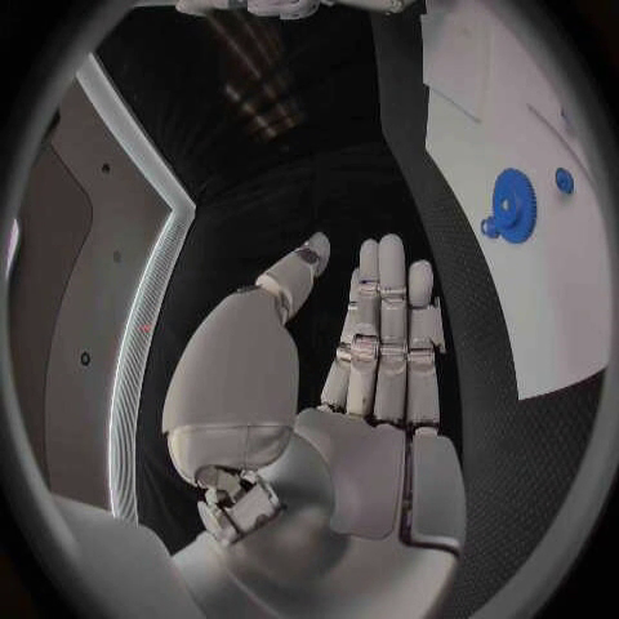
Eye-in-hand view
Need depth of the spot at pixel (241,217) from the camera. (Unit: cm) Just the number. 113.9
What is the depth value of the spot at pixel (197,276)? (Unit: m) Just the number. 1.108
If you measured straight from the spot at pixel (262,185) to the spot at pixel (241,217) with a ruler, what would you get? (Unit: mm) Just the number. 272
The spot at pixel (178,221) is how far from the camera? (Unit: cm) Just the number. 132.7
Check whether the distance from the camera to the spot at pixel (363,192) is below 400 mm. No.
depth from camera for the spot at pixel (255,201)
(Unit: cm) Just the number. 114.4
